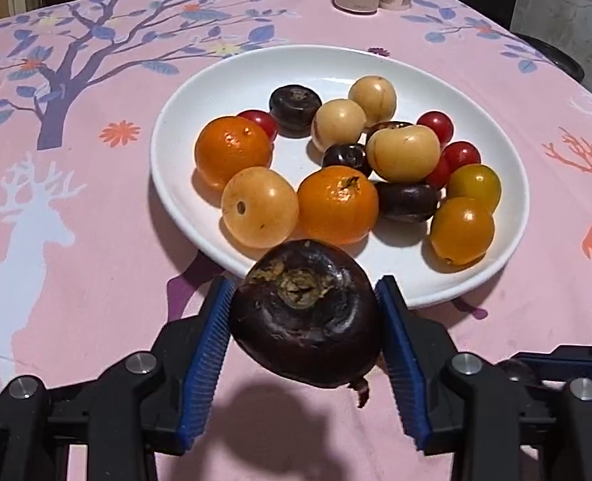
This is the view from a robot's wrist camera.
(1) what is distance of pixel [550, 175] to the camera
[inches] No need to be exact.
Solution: ~12 inches.
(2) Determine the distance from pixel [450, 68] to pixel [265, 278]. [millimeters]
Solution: ~410 millimeters.
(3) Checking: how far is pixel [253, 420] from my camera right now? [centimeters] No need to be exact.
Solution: ~18 centimeters.
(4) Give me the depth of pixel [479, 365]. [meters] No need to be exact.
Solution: ~0.08 meters.
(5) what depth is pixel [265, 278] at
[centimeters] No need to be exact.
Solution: ~12 centimeters.
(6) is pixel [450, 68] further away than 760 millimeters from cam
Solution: No.
